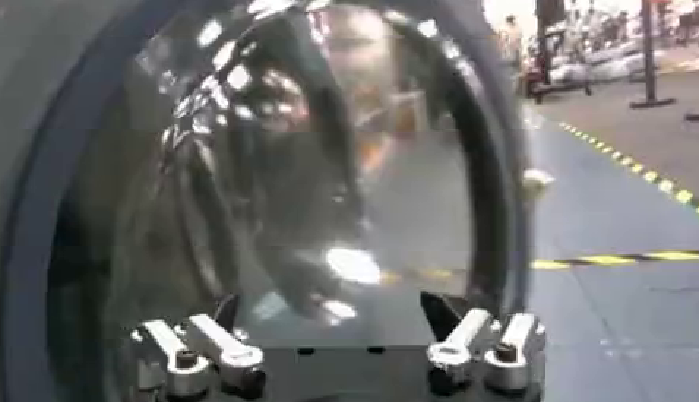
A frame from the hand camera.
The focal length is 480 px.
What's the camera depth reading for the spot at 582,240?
1.82 m
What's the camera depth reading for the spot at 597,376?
1.06 m
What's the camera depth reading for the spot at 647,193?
2.19 m
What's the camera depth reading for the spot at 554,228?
2.00 m
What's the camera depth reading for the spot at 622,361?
1.09 m
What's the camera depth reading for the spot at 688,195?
2.05 m
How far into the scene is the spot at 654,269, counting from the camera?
1.49 m
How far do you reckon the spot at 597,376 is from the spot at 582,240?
0.86 m
